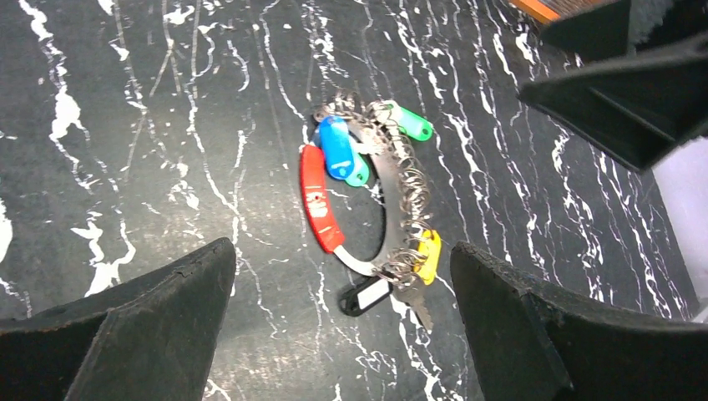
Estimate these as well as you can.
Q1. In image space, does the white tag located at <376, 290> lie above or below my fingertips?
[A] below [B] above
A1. A

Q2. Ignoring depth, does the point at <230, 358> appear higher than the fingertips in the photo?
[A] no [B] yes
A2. A

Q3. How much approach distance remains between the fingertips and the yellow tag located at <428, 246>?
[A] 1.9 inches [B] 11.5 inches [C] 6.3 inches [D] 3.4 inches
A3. D

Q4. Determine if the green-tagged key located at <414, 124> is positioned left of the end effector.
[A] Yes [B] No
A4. B

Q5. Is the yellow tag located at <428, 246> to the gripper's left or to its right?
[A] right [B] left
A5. A

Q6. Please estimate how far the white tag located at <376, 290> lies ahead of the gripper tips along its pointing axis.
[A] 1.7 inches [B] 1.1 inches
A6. A

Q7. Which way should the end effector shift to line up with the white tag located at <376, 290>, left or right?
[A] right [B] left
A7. A

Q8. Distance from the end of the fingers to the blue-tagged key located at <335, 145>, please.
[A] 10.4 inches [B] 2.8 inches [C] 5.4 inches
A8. C

